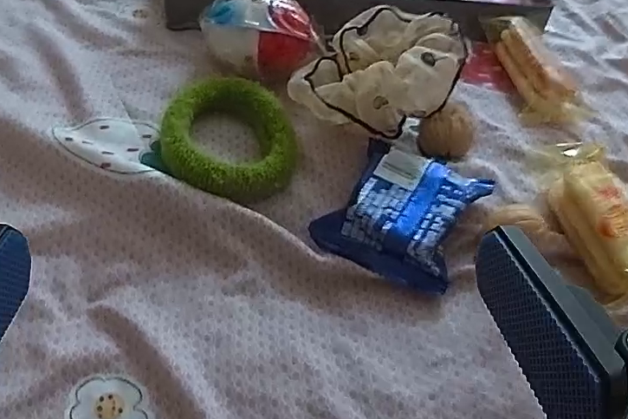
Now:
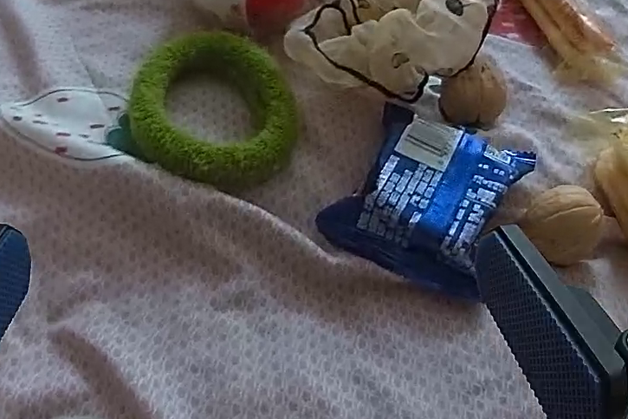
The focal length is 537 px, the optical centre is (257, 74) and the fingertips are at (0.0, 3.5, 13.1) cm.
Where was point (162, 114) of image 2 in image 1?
[187, 140]
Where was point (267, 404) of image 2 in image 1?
[263, 366]
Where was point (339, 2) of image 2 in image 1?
[336, 55]
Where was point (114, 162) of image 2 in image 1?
[148, 176]
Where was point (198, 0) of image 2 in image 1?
[218, 51]
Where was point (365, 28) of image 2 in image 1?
[353, 76]
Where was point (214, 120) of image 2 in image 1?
[229, 148]
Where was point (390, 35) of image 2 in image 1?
[373, 82]
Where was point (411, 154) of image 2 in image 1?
[386, 177]
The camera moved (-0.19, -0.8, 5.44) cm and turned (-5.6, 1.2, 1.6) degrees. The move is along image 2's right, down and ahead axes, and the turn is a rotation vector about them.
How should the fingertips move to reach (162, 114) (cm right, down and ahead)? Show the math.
Match in image 1: (187, 140)
Lens distortion: small
With the camera's turn undone = (187, 140) rotated by (5.6, -1.2, -1.6) degrees = (177, 89)
Shift in y = 89 - 114 = -25 px
Pixels from centre = 89 - 74 = 15 px
Depth = (focal length * move down - pixels from centre * move ahead) / shift = (537 * (-0.8) - 15 * 5.44) / (-25) = (-429.6 - 81.6) / (-25) = -511.2 / (-25) = 20.4 cm
Right of the camera = (x - centre x) * depth / focal length = (162 - 257) * 20.4 / 537 = -3.6 cm
Down from the camera = (y - centre y) * depth / focal length = (114 - 74) * 20.4 / 537 = 1.5 cm
Offset = (right, down, depth) - fingertips = (-3.6, 1.5, 20.4) - (0.0, 3.5, 13.1) = (-3.6, -2.0, 7.3) cm
If I closed now, would that point be between the fingertips? no
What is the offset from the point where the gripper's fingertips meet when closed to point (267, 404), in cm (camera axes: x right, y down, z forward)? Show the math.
Match in image 1: (263, 366)
Lens distortion: too large to triangulate
Estimated depth: about 14.8 cm
Right of the camera: about 0.3 cm
Down from the camera: about 10.5 cm
Offset = (right, down, depth) - fingertips = (0.3, 10.5, 14.8) - (0.0, 3.5, 13.1) = (0.3, 7.0, 1.7) cm
If I closed now, would that point be between the fingertips? no
